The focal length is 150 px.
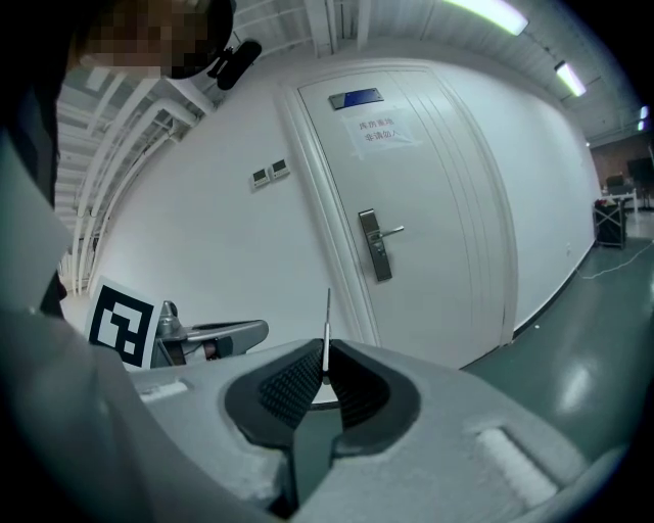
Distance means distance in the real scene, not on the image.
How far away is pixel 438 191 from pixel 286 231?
2.471ft

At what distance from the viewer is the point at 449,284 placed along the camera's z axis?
65.7 centimetres

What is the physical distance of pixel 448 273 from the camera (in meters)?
0.652

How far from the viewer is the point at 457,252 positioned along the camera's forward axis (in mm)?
635

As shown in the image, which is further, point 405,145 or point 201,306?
point 201,306

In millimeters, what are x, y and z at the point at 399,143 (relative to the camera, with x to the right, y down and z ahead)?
(343, -570, 601)

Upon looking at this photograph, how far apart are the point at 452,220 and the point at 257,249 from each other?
966 mm

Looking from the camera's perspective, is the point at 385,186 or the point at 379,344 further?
the point at 379,344

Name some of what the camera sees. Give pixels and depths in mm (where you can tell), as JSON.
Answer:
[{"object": "white door", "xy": [429, 204], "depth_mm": 625}, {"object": "key", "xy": [327, 325]}]

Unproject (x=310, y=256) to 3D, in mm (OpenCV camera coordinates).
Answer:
(-81, -20, 702)

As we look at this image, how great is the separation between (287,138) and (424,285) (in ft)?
3.242

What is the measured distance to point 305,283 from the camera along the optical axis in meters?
0.719

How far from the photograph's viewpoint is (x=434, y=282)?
0.665m

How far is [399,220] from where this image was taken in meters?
0.650

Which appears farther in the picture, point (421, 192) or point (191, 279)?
point (191, 279)

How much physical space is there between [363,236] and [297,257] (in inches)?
12.34

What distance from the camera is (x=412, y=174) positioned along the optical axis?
616 millimetres

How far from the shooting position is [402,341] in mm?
717
